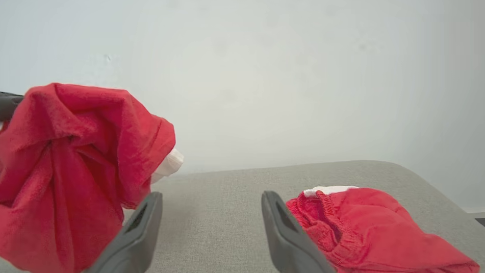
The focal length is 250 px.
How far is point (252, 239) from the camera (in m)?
0.326
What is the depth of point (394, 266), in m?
0.240
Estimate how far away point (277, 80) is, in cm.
57.5
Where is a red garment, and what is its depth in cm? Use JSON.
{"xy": [83, 145], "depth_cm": 20.4}
